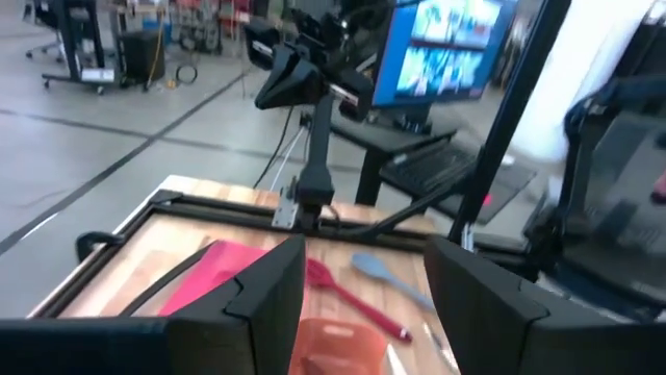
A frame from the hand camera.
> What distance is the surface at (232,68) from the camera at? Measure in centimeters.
525.0 cm
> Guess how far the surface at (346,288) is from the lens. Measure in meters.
0.687 m
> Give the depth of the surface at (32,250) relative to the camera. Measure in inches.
67.0 in
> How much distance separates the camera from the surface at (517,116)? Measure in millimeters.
637 mm
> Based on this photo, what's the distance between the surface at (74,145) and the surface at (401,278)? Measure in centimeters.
297.7 cm
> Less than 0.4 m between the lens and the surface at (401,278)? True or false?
false
